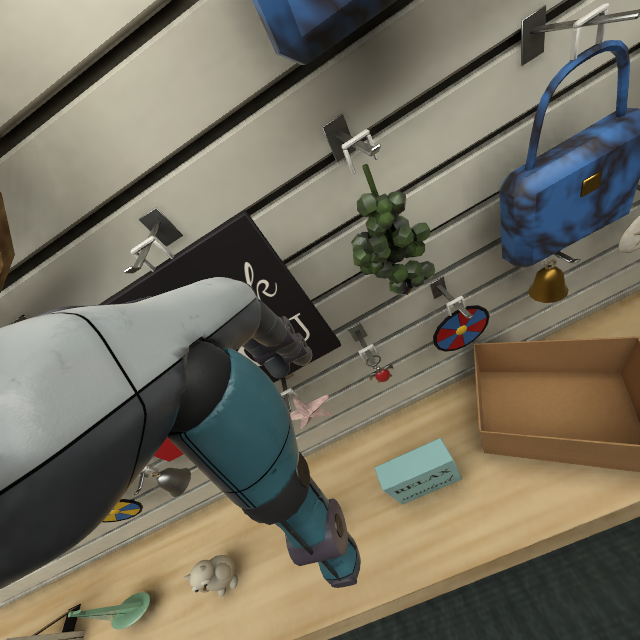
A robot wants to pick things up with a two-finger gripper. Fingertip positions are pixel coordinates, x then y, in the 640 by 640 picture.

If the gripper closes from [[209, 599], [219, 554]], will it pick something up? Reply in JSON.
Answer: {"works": false, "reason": "slips"}

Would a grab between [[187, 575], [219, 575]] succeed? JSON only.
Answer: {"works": true}

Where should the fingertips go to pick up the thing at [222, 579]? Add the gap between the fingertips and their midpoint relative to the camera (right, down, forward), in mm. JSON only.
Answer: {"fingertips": [[199, 599], [209, 554]], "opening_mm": 69, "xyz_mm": [-235, 522, 587]}

